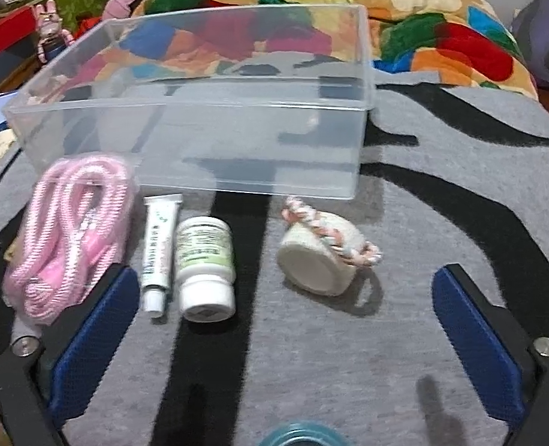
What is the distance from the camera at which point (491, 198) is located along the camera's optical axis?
8.13 inches

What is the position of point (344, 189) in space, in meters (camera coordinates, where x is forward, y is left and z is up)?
(0.218, -0.042, 0.020)

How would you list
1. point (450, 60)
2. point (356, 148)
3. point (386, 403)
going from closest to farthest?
point (386, 403) < point (356, 148) < point (450, 60)

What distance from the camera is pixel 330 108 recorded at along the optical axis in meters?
0.172

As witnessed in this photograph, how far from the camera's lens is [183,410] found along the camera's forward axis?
0.499 ft

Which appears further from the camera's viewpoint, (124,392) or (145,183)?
(145,183)

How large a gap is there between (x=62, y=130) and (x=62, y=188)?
0.041 meters

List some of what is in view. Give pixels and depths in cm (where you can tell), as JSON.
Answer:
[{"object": "grey blanket", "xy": [349, 358], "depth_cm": 16.2}, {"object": "white cup", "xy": [319, 259], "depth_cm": 16.4}, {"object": "white tube", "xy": [157, 252], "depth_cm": 19.8}, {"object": "white pill bottle", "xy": [202, 268], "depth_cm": 17.3}, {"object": "braided cord", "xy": [338, 235]}, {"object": "clear plastic bin", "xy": [195, 129]}]

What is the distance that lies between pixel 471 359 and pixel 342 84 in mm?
279

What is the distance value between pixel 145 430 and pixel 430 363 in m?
0.134

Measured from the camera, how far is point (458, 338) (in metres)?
0.091

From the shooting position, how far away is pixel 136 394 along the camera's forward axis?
0.519 feet

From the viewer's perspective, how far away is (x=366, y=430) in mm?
139

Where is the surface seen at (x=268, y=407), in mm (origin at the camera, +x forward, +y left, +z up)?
(151, 3, -83)

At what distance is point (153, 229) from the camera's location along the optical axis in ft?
0.691

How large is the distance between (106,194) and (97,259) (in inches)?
1.62

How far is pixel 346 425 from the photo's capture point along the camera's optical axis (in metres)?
0.142

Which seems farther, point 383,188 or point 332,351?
point 383,188
